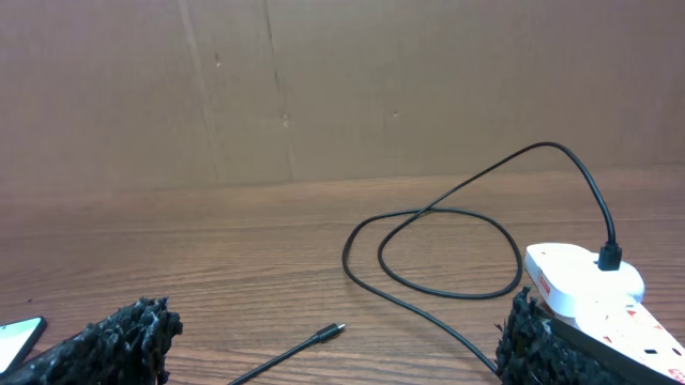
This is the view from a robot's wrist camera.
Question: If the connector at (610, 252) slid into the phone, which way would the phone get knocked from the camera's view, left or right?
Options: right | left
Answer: left

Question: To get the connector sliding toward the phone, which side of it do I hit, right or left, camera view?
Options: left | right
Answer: right

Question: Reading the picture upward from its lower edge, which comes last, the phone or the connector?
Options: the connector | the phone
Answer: the connector

